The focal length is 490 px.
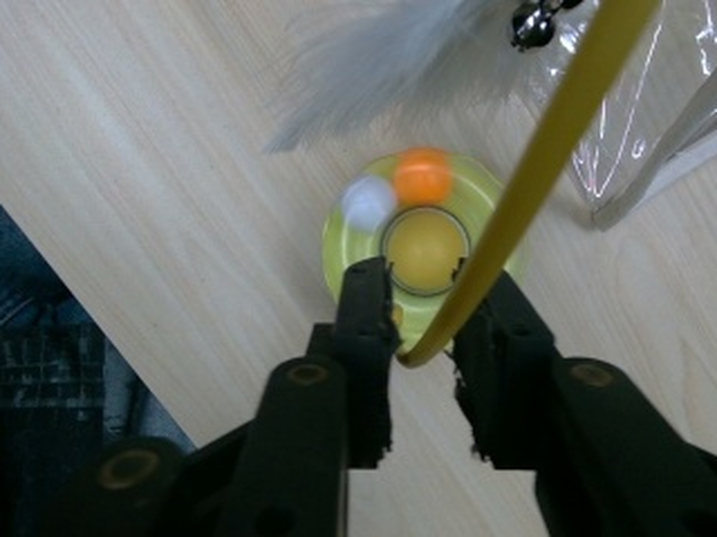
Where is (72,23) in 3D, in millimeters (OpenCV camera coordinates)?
(-134, -115, 233)

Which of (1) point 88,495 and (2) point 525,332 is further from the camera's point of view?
(2) point 525,332

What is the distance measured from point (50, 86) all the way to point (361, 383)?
0.786 feet

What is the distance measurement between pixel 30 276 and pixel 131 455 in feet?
1.023

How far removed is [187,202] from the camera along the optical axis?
24.7 centimetres

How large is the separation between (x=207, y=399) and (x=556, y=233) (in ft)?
0.680

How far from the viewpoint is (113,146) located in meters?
0.242

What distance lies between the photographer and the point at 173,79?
0.779 feet

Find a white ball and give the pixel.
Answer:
(368, 202)

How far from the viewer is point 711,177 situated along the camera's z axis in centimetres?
25.1

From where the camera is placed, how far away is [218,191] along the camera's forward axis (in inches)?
9.72

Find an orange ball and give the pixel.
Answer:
(422, 175)

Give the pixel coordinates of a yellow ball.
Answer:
(422,247)

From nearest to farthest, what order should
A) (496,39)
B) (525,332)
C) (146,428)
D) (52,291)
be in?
(525,332)
(496,39)
(146,428)
(52,291)

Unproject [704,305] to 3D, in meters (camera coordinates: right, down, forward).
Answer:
(0.194, 0.021, 0.263)

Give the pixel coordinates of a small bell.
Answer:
[532, 12]

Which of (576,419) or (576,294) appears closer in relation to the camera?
(576,419)

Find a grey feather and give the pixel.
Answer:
(388, 57)

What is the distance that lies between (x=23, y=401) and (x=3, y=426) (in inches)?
0.63

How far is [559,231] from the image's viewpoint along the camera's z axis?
10.05 inches

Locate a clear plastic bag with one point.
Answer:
[713,101]

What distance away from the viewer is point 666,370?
0.269 metres

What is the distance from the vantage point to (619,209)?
0.759 feet
